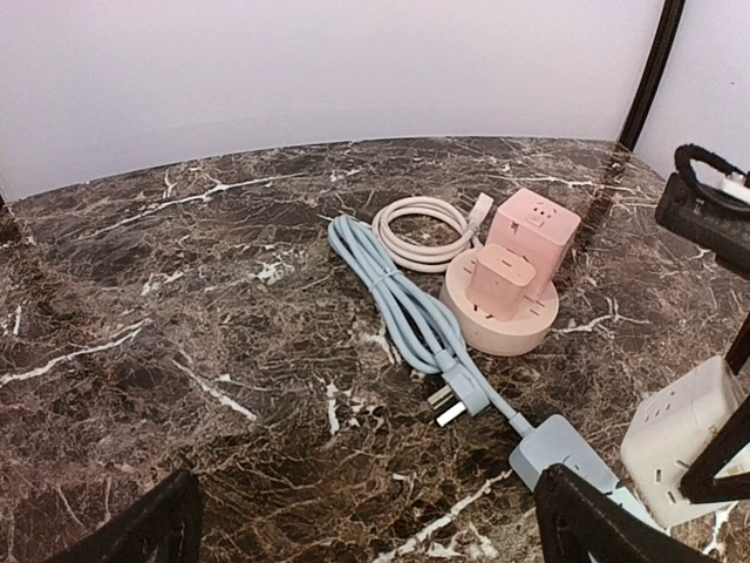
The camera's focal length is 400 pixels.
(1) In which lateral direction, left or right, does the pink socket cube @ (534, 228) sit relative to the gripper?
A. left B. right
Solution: B. right
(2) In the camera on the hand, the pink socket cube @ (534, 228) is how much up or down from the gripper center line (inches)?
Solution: up by 0.4 inches
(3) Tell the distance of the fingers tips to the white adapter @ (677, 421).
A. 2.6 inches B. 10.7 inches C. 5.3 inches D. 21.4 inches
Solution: C. 5.3 inches
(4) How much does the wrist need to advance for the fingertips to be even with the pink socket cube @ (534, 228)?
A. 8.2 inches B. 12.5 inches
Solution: A. 8.2 inches
